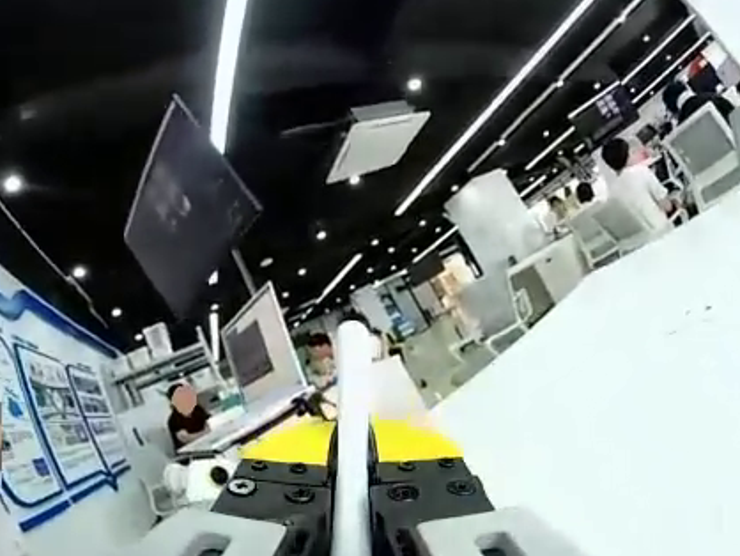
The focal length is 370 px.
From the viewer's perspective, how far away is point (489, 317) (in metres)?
2.474

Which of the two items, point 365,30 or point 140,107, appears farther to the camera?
point 365,30

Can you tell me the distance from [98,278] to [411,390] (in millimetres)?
3538

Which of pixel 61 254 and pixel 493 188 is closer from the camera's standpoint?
pixel 61 254

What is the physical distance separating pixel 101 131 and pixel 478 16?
10.563 ft

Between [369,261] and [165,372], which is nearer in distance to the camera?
[165,372]

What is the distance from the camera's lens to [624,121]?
2.168m

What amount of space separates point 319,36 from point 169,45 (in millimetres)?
1076

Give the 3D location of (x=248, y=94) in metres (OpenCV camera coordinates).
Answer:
(-0.901, -1.369, 2.450)

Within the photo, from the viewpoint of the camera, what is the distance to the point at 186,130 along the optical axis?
0.690 metres

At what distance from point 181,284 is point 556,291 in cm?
327.0

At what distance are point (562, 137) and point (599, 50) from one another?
1.573 metres

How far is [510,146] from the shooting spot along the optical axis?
17.492ft

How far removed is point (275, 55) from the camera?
2227 mm

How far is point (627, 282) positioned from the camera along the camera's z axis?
0.661m

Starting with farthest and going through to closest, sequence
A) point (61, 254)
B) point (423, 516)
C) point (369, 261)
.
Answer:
point (369, 261) → point (61, 254) → point (423, 516)

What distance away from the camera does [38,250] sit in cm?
232.8

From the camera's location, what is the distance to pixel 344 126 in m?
3.146

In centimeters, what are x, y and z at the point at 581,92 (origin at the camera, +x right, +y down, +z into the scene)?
(352.8, -295.6, 486.2)

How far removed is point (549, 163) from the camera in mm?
5351

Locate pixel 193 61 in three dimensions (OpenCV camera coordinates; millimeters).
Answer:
(-1111, -1371, 1887)

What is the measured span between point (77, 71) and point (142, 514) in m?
3.684

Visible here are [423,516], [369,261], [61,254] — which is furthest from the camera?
[369,261]
